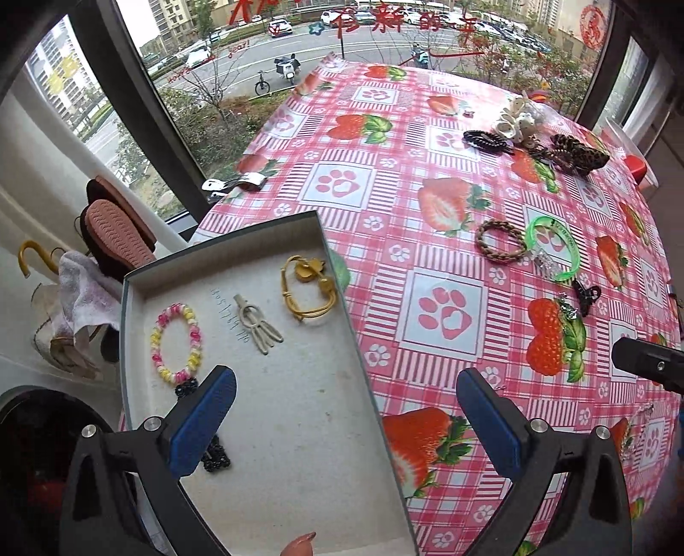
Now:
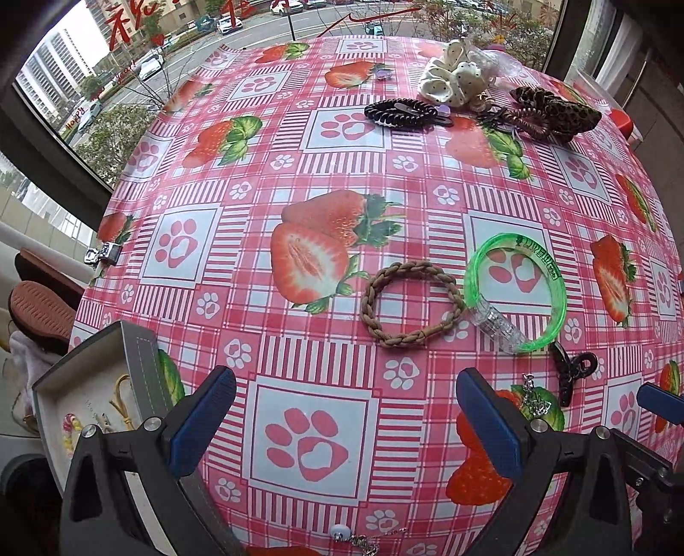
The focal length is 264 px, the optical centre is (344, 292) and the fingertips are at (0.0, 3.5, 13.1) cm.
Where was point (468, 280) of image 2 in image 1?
[528, 236]
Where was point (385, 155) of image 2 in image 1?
[478, 164]
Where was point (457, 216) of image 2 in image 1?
[519, 205]
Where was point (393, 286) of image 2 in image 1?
[490, 231]
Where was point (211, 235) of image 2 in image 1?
[370, 183]
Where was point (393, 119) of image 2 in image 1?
[481, 143]
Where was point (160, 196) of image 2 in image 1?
[310, 151]
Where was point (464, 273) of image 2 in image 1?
[524, 233]
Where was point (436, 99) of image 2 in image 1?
[504, 135]
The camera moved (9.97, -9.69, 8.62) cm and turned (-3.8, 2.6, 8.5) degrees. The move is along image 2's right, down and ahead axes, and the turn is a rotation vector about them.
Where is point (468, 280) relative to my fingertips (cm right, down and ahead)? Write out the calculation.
Match in image 1: (528, 236)
Lens distortion: too large to triangulate
Estimated depth: about 14.5 cm
Right of the camera: about 7.3 cm
Down from the camera: about -0.7 cm
From the fingertips = (right, down, depth) - fingertips = (7.3, -0.7, 14.5) - (0.0, 3.5, 13.1) = (7.3, -4.2, 1.4) cm
Between the fingers? no
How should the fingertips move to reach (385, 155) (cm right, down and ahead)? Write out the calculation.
Match in image 1: (478, 164)
Lens distortion: too large to triangulate
Estimated depth: about 18.9 cm
Right of the camera: about 3.3 cm
Down from the camera: about -10.9 cm
From the fingertips = (right, down, depth) - fingertips = (3.3, -10.9, 18.9) - (0.0, 3.5, 13.1) = (3.3, -14.4, 5.8) cm
Between the fingers? no
